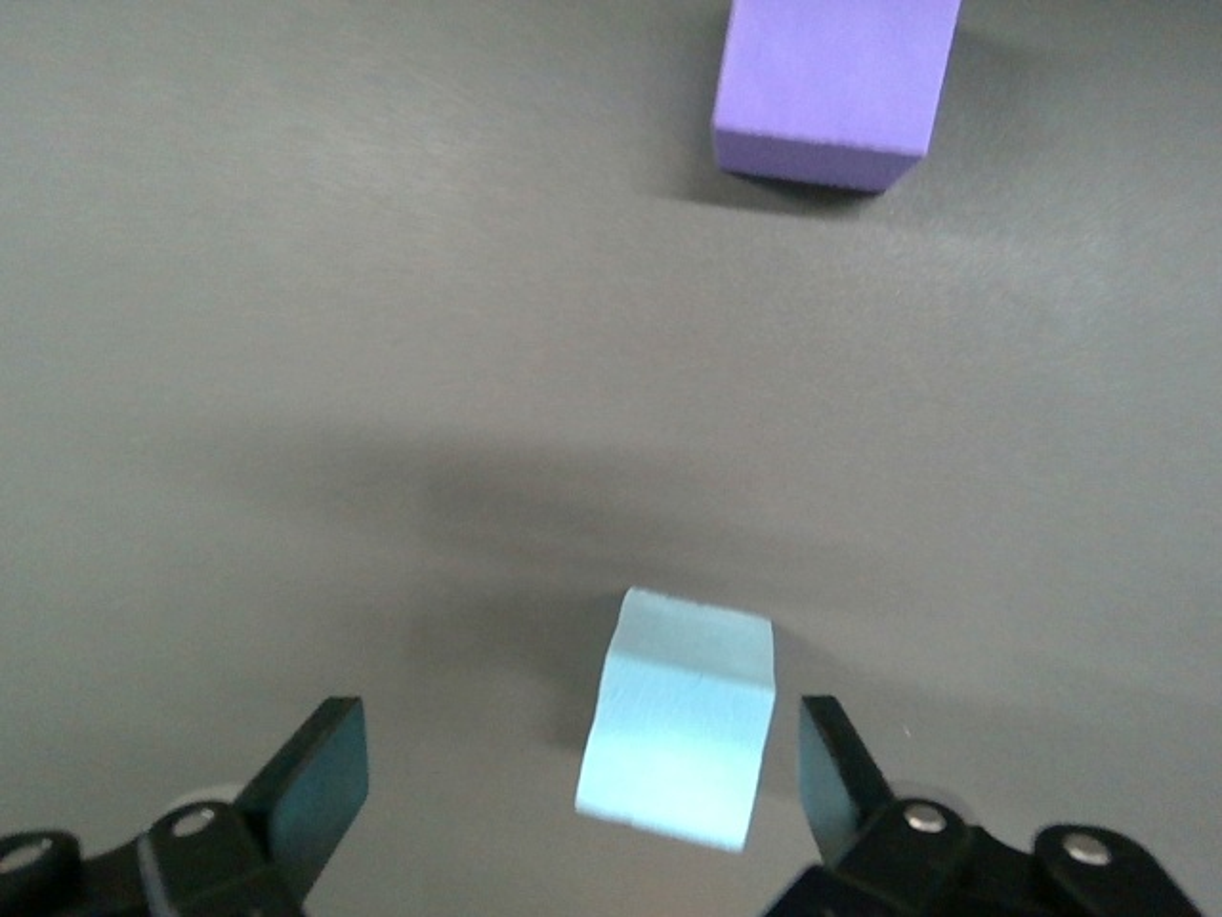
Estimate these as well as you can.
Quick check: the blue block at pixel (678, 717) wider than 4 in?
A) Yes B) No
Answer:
B
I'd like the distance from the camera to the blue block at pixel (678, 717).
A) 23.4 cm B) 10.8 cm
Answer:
A
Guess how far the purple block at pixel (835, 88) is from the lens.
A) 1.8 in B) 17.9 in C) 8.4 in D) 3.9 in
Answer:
C
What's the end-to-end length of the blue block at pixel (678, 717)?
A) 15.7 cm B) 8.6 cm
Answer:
B
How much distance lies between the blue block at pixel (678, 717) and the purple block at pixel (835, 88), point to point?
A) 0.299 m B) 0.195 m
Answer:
B
